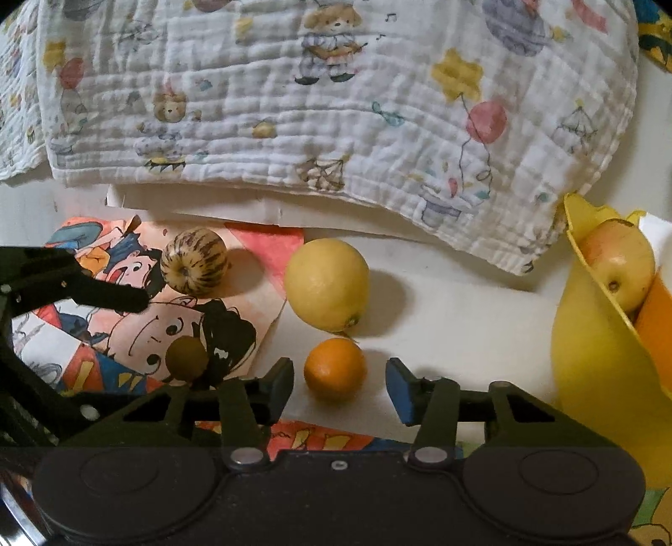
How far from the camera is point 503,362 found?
18.7cm

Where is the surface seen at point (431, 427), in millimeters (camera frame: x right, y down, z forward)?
(22, 34, 69)

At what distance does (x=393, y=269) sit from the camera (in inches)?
9.95

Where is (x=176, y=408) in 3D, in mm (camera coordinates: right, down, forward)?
(-44, 32, 73)

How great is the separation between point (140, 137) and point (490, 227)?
26.2cm

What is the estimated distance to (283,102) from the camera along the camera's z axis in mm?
170

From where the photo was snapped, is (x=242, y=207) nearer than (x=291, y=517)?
No

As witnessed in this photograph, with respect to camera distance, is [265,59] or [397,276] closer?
[265,59]

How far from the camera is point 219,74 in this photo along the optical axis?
0.160m

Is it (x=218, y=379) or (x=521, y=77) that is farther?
(x=218, y=379)

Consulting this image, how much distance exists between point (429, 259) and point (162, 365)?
0.697 ft

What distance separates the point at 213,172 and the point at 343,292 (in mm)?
129

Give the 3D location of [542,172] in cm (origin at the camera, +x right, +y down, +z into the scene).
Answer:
(12.2, -7.1, 15.2)

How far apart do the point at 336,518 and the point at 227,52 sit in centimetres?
23.0

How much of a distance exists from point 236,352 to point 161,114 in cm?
18.3

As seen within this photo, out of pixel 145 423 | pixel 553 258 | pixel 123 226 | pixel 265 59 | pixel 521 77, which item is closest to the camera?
pixel 145 423

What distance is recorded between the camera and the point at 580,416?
12.1 cm

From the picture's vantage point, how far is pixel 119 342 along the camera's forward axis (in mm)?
190

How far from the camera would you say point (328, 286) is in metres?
0.179

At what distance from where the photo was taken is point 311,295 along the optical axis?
183 mm

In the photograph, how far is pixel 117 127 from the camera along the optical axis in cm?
17.4

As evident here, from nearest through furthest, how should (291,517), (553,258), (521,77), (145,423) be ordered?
1. (291,517)
2. (145,423)
3. (521,77)
4. (553,258)

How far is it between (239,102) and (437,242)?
17.6 centimetres
